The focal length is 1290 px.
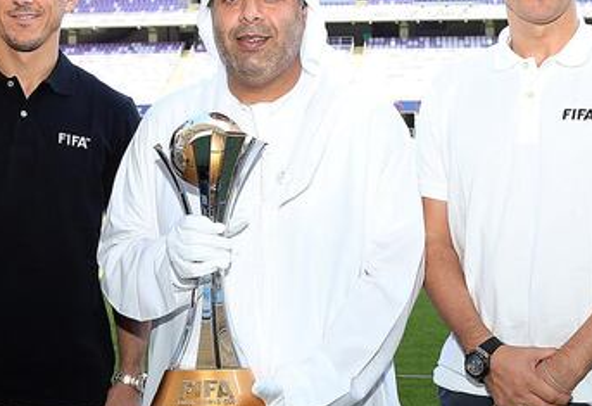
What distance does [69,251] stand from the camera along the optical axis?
3457 millimetres

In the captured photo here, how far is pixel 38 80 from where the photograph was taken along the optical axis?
3573 millimetres

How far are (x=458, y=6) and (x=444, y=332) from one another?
1256 inches

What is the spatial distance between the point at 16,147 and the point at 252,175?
727mm

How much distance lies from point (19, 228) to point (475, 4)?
3982 cm

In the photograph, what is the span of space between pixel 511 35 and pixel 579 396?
36.6 inches

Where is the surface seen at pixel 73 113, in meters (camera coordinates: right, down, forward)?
(-0.60, -0.24, 3.54)

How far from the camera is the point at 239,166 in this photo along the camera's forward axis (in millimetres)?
2805

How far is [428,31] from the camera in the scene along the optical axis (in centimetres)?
4499

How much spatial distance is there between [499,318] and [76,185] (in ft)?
3.86

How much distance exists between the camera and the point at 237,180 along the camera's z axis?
2841 millimetres

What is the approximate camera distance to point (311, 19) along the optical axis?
10.7ft

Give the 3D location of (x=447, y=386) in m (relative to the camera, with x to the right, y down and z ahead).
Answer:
(0.38, 0.46, 3.25)

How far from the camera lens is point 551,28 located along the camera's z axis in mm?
3235

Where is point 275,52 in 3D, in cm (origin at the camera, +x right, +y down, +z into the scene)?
(-5, -35, 305)

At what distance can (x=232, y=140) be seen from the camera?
2.74 m

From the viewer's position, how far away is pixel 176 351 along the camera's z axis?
2869 millimetres

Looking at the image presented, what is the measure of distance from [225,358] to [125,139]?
3.36 ft
